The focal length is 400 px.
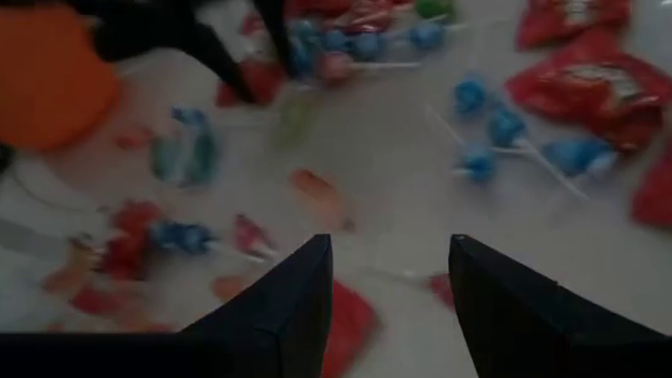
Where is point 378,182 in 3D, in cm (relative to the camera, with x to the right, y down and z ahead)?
(3.0, -0.5, 27.6)

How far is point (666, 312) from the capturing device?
0.576 ft

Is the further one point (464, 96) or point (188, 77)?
point (188, 77)

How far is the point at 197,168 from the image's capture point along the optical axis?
34.9 cm

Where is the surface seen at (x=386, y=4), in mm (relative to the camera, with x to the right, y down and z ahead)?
(46, -168, 361)

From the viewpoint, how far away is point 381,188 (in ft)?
0.891

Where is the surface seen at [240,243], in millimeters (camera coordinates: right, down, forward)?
(-64, 37, 279)

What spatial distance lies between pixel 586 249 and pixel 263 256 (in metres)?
0.193

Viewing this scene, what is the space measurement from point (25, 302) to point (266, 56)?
29.8 centimetres

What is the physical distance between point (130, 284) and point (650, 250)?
0.318 m

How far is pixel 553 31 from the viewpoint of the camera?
0.271m

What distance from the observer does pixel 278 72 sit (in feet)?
1.235

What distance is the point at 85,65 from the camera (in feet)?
1.423

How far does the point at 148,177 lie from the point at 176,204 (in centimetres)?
5.7

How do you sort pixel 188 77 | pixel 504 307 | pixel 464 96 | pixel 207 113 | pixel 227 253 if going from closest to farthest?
pixel 504 307
pixel 464 96
pixel 227 253
pixel 207 113
pixel 188 77

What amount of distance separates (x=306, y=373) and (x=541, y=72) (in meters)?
0.255

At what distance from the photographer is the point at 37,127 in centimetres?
42.7

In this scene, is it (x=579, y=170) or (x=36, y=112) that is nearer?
(x=579, y=170)

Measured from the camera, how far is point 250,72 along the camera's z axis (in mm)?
379

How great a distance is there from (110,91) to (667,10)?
1.705 ft

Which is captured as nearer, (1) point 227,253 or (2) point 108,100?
(1) point 227,253

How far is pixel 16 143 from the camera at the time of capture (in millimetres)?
436

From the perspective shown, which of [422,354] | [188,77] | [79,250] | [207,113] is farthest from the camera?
[188,77]
